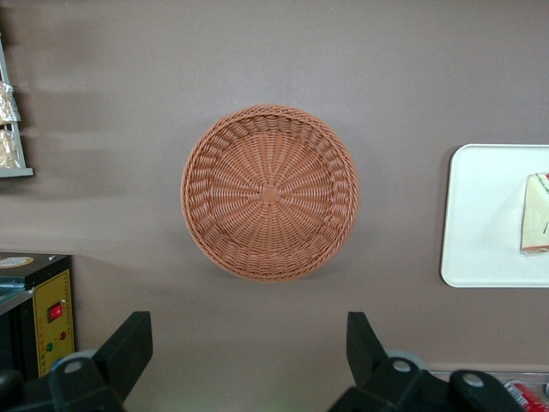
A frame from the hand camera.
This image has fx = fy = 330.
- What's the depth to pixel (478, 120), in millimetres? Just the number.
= 583
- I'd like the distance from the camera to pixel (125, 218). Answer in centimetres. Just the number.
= 60.5
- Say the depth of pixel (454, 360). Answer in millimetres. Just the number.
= 655
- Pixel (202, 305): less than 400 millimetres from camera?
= no
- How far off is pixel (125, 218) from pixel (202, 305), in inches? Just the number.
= 8.5
